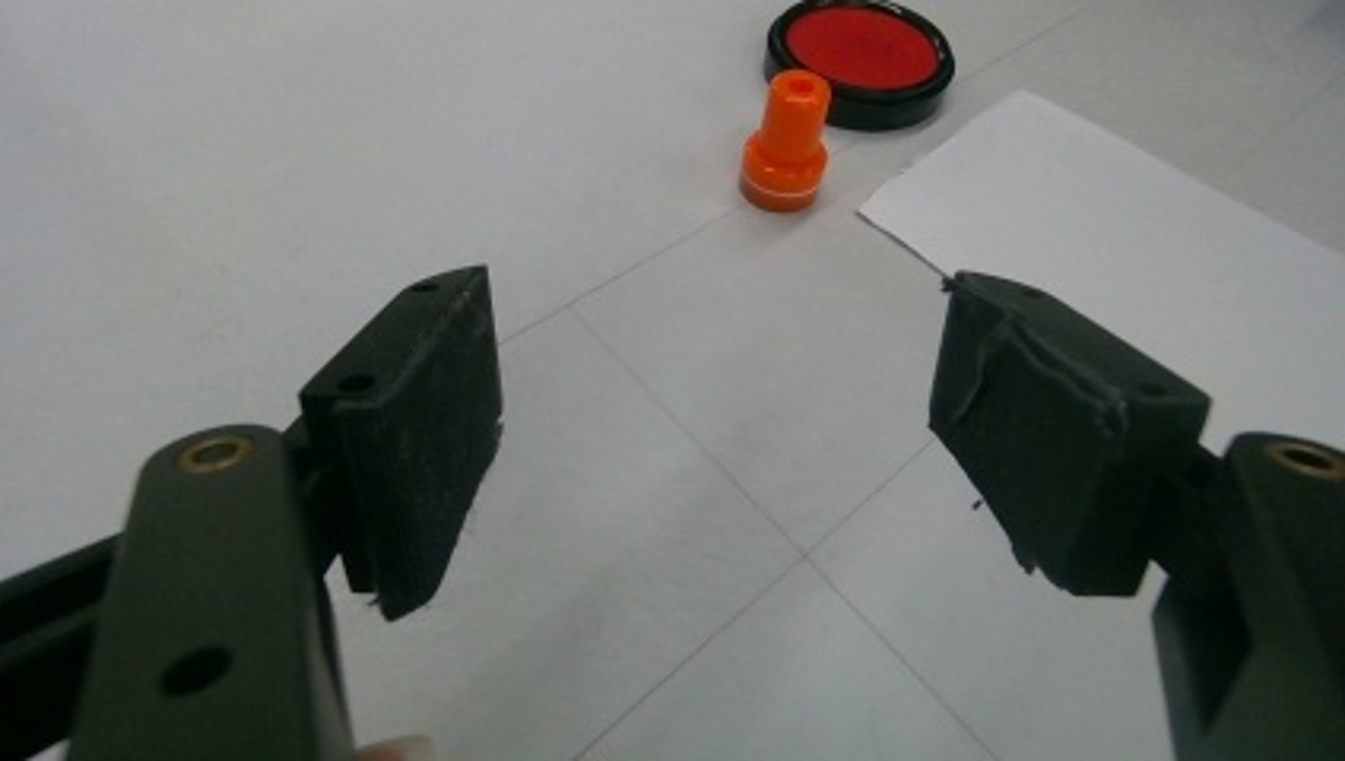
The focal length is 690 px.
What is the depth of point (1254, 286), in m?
0.21
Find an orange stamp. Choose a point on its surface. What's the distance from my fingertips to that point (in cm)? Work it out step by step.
Where the fingertips would meet: pixel (703, 351), depth ~ 10.8 cm
Orange stamp: pixel (788, 144), depth ~ 20.1 cm
Ahead = object depth - fingertip depth = 20.1 - 10.8 = 9.3 cm
Right of the fingertips ~ 2.9 cm
Down from the fingertips ~ -6.5 cm
Straight-line distance = sqrt(ahead**2 + right**2 + down**2) = sqrt(9.3**2 + 2.9**2 + (-6.5)**2) = 11.7 cm
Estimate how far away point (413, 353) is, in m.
0.08
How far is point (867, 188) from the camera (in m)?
0.23
